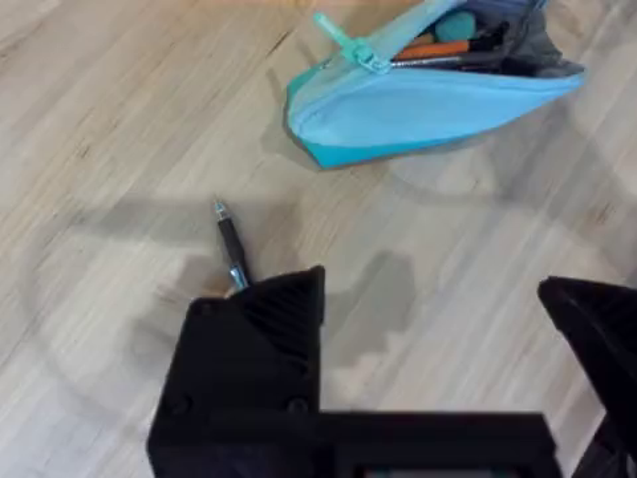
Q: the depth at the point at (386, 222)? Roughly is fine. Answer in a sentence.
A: From the viewpoint of this photo, the point at (386, 222) is 416mm away.
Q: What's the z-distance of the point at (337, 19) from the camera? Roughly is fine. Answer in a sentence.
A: The camera is separated from the point at (337, 19) by 415mm.
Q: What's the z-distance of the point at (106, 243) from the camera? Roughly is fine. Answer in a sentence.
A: The point at (106, 243) sits 362mm from the camera.
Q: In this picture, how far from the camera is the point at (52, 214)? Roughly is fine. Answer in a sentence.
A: The z-distance from the camera to the point at (52, 214) is 354mm.
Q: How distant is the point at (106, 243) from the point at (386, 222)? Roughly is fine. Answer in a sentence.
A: The 3D distance between the point at (386, 222) and the point at (106, 243) comes to 224mm.
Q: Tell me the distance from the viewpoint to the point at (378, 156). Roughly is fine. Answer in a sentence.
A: In this image, the depth of the point at (378, 156) is roughly 404mm.
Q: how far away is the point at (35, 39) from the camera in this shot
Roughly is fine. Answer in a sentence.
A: The z-distance from the camera to the point at (35, 39) is 359mm.
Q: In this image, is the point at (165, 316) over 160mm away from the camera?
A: Yes
